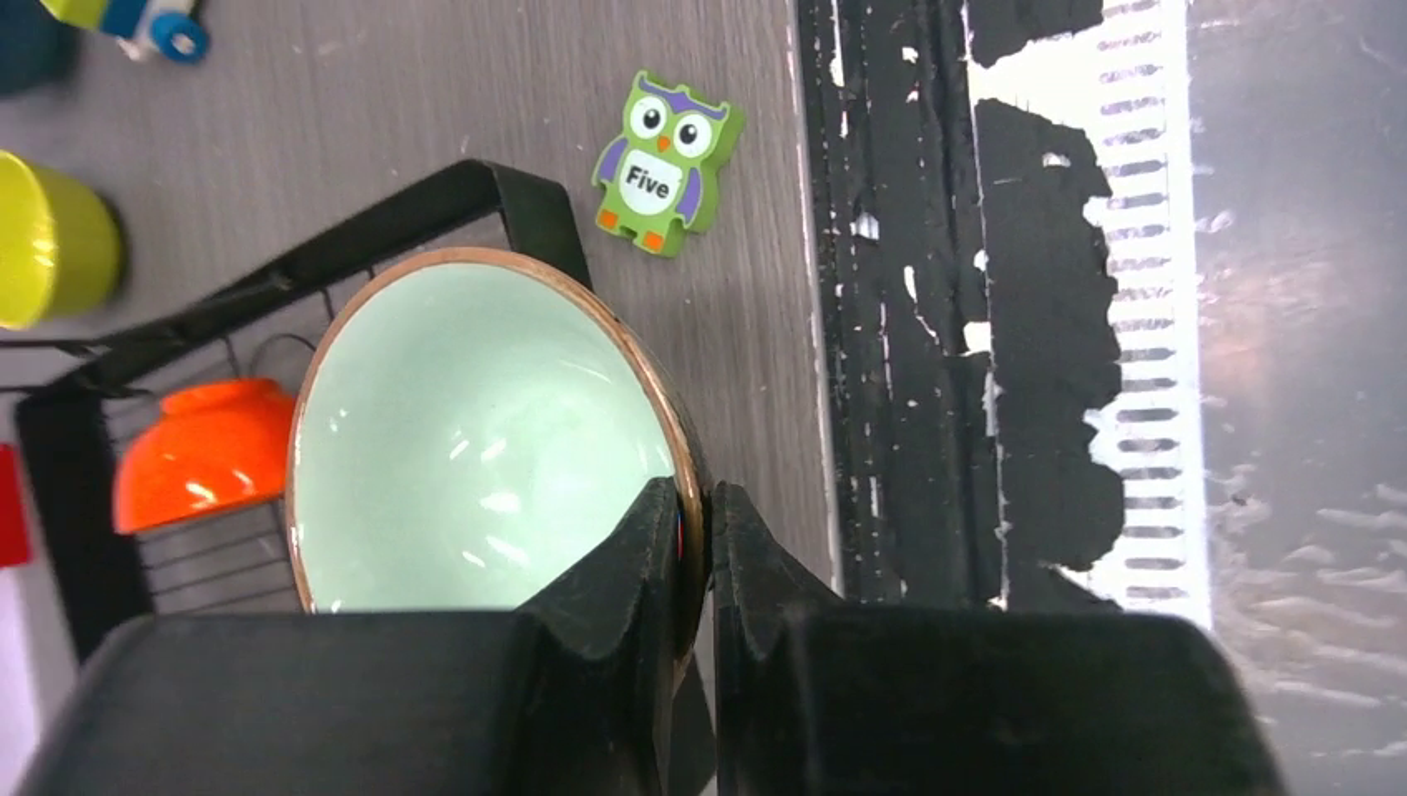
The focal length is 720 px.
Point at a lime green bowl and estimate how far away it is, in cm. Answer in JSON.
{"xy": [60, 247], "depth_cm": 44.1}
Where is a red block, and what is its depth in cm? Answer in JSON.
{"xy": [7, 509], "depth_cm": 56.4}
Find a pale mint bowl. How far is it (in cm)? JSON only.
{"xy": [490, 423], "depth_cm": 19.3}
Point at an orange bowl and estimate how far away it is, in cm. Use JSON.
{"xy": [203, 468], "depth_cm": 32.4}
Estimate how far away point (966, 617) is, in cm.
3.4
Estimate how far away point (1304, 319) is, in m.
0.236
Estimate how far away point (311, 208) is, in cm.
41.7
